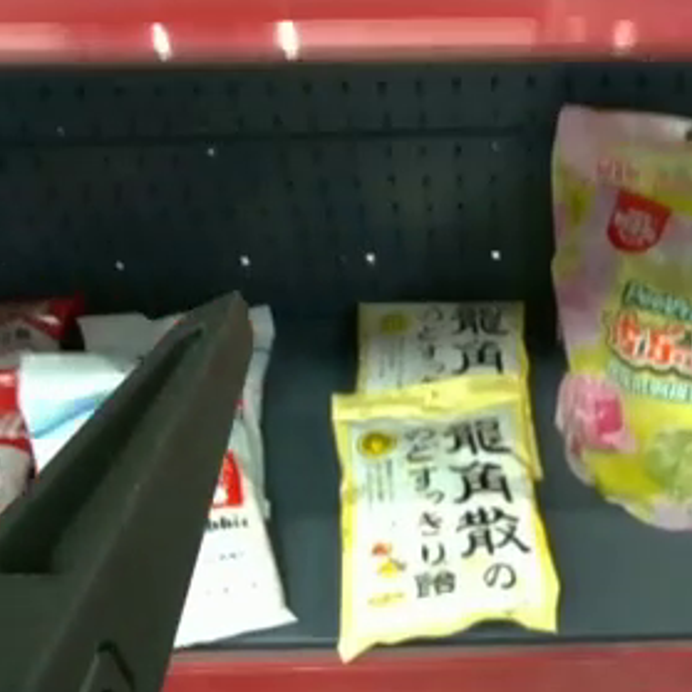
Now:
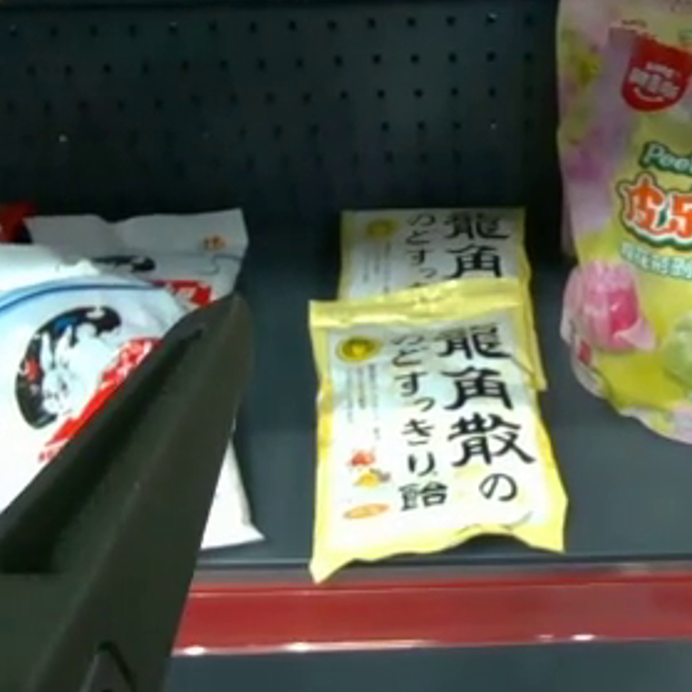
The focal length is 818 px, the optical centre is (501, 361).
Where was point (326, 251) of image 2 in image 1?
[345, 343]
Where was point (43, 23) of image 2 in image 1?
[97, 153]
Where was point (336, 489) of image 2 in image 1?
[359, 577]
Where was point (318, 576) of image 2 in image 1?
[346, 656]
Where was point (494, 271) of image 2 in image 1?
[496, 366]
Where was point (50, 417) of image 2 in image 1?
hidden
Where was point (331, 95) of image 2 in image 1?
[351, 209]
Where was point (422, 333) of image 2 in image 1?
[433, 428]
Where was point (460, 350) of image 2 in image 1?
[466, 446]
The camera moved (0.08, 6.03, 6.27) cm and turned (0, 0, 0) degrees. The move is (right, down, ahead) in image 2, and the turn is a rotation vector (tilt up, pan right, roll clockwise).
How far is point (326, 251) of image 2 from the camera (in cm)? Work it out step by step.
In image 1: (345, 343)
Lens distortion: small
With the camera's turn undone = (345, 343) rotated by (0, 0, 0) degrees = (345, 343)
Disparity in y = 343 - 251 = 92 px
Pixels from centre = 343 - 361 = -18 px
Depth = (focal length * move down - pixels from centre * move ahead) / disparity = (818 * 6.03 - (-18) * 6.27) / 92 = (4932.54 - (-112.86)) / 92 = 5045.4 / 92 = 54.8 cm
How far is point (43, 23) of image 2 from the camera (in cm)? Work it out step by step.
In image 1: (97, 153)
Lens distortion: small
With the camera's turn undone = (97, 153) rotated by (0, 0, 0) degrees = (97, 153)
Disparity in y = 153 - 23 = 130 px
Pixels from centre = 153 - 361 = -208 px
Depth = (focal length * move down - pixels from centre * move ahead) / disparity = (818 * 6.03 - (-208) * 6.27) / 130 = (4932.54 - (-1304.16)) / 130 = 6236.7 / 130 = 48.0 cm
